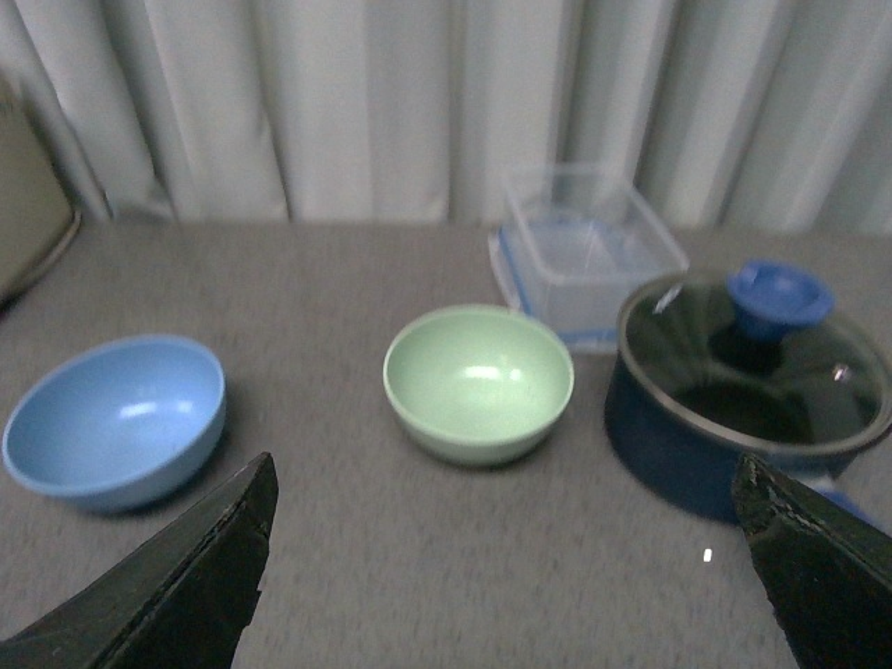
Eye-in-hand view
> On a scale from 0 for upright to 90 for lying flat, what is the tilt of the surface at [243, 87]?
2 degrees
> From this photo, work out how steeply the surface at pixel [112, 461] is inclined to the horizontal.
8 degrees
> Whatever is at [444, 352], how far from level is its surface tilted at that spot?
59 degrees
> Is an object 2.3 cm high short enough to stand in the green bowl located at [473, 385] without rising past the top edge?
yep
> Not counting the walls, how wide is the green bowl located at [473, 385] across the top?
12.2 cm
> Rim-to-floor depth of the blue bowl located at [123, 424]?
4.8 cm
